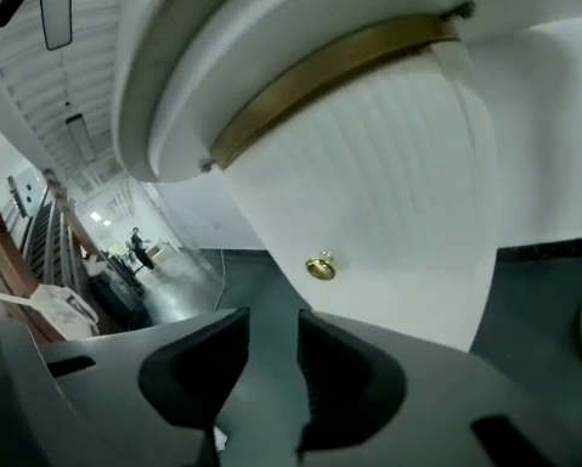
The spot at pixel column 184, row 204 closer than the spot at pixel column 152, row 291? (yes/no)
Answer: yes
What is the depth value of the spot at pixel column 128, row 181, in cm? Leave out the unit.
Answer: 316
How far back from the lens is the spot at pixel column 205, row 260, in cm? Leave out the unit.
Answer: 227
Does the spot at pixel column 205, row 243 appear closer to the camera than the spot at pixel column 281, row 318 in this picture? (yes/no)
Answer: no
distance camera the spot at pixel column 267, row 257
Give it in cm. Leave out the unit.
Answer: 154
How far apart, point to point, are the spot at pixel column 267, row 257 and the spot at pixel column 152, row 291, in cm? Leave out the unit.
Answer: 217
